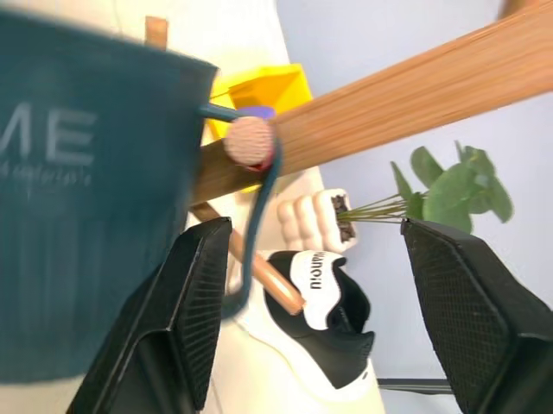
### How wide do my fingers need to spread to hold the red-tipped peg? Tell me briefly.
Around 1.6 cm across.

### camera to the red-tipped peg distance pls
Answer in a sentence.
That's 11.1 cm.

